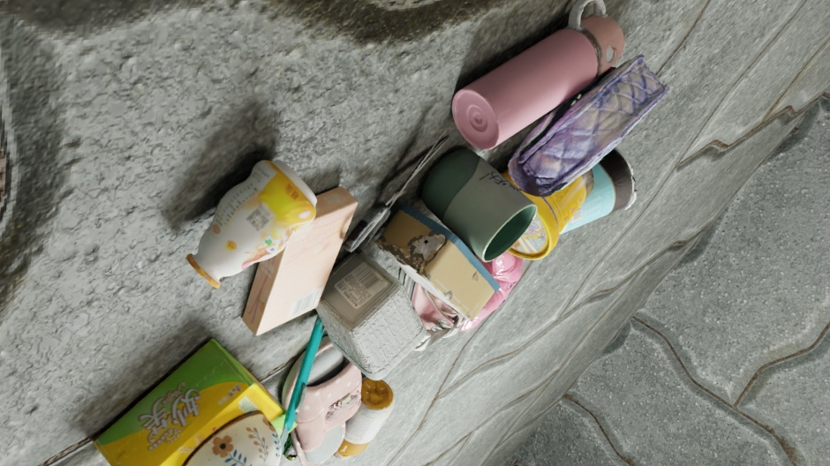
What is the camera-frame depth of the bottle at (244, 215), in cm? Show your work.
Edge pixels: (299, 176), (200, 276)
Real span parallel to the image plane: about 11.1 cm
Span in pixels = sqrt((299 - 200)^2 + (276 - 176)^2) = 141 px
Focal length: about 810 px
Depth = focal length * real span / span in pixels = 810 * 11.1 / 141 = 63.8 cm
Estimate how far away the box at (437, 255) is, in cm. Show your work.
Edge pixels: (389, 219), (488, 302)
Real span parallel to the image plane: about 14.6 cm
Span in pixels = sqrt((488 - 389)^2 + (302 - 219)^2) = 129 px
Depth = focal length * real span / span in pixels = 810 * 14.6 / 129 = 91.7 cm
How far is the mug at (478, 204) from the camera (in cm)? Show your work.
Edge pixels: (434, 163), (516, 241)
Real span parallel to the image plane: about 12.5 cm
Span in pixels = sqrt((516 - 434)^2 + (241 - 163)^2) = 113 px
Depth = focal length * real span / span in pixels = 810 * 12.5 / 113 = 89.6 cm
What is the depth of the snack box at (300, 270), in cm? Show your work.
Edge pixels: (328, 190), (267, 332)
Real span parallel to the image plane: about 15.0 cm
Span in pixels = sqrt((328 - 267)^2 + (332 - 190)^2) = 155 px
Depth = focal length * real span / span in pixels = 810 * 15.0 / 155 = 78.4 cm
